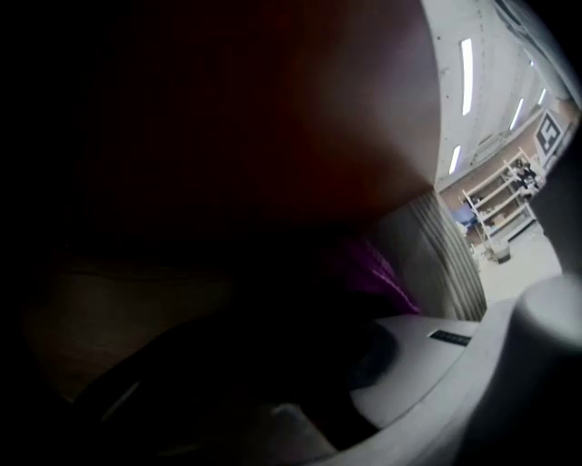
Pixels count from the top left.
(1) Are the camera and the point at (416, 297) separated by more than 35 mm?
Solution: Yes.
